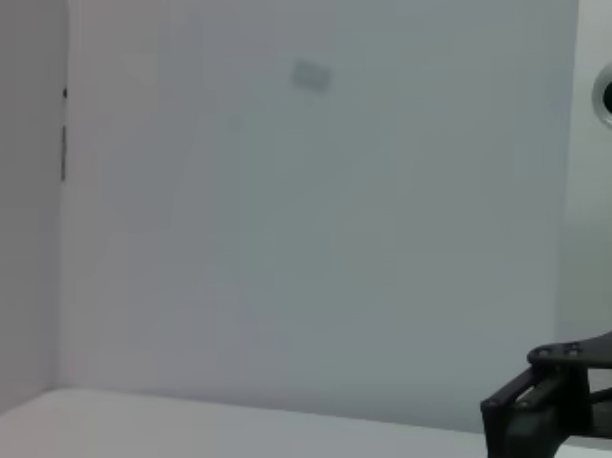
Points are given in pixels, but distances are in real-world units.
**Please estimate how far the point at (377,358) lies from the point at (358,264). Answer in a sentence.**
The point at (358,264) lies at a distance from the point at (377,358) of about 7.7 cm.

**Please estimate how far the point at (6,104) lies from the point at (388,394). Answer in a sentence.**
The point at (388,394) lies at a distance from the point at (6,104) of about 36.7 cm.

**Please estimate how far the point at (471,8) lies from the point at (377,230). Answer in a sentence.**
The point at (377,230) lies at a distance from the point at (471,8) of about 18.7 cm.

